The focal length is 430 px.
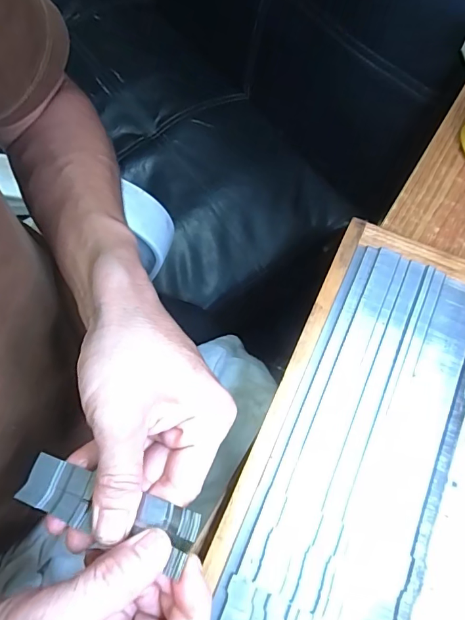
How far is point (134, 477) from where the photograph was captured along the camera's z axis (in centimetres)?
22.3

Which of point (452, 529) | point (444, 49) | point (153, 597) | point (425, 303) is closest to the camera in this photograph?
point (153, 597)

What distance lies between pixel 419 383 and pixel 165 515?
0.19m

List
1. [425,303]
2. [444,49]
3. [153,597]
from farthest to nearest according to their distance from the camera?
[444,49] → [425,303] → [153,597]

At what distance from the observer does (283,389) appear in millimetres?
286

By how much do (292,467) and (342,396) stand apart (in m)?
0.06

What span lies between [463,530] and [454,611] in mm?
46

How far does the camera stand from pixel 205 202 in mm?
772

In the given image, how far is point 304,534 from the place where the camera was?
0.865ft

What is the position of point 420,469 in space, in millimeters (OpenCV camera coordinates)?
(125, 106, 280)

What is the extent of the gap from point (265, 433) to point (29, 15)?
295 mm

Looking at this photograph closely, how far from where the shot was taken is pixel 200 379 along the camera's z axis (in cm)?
23.5

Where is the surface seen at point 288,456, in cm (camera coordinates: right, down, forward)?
(3.8, 9.6, 28.1)

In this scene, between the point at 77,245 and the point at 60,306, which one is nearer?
the point at 77,245

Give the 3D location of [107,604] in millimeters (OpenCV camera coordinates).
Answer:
(-54, 129, 192)

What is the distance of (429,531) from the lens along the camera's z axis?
0.27 meters

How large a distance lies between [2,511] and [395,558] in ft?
0.90

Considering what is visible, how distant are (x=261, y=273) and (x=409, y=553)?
53.2 centimetres

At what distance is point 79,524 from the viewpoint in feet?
0.76

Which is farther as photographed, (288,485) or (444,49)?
(444,49)

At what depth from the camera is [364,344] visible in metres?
0.30

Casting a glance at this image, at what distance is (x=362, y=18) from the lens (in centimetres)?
75.4

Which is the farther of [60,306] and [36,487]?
[60,306]
